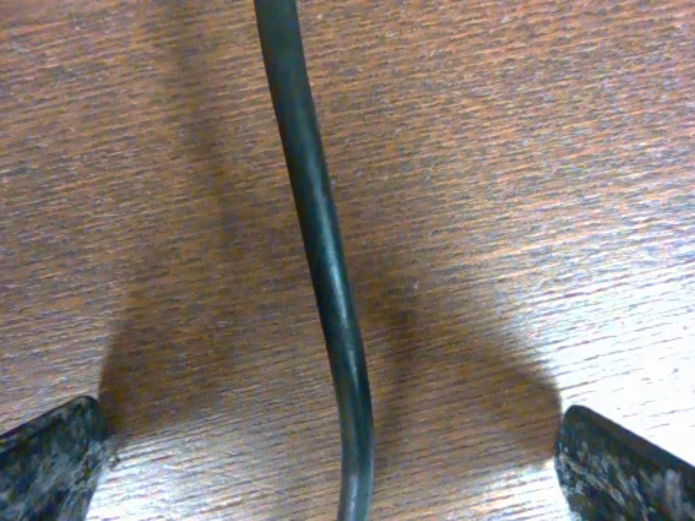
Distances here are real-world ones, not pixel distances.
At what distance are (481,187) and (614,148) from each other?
2.7cm

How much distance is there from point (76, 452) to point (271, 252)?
0.050 m

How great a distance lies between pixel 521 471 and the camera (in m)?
0.100

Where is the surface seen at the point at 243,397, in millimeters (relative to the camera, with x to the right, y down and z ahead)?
(-22, 29, 98)

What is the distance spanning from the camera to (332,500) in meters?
0.101

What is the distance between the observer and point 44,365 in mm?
96

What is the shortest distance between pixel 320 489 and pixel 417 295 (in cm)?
4.7

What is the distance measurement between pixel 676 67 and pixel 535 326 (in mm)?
57

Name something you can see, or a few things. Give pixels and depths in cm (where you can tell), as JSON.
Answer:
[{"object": "looped cable", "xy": [325, 261]}, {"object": "table", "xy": [598, 172], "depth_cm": 9.3}]

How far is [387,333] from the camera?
0.096m

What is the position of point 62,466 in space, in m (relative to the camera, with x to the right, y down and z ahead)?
(-0.048, 0.035, 0.078)

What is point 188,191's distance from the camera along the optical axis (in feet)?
0.302

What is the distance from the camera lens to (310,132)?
0.242ft

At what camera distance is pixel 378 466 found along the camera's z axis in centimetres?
10.0

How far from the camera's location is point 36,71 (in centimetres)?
8.9
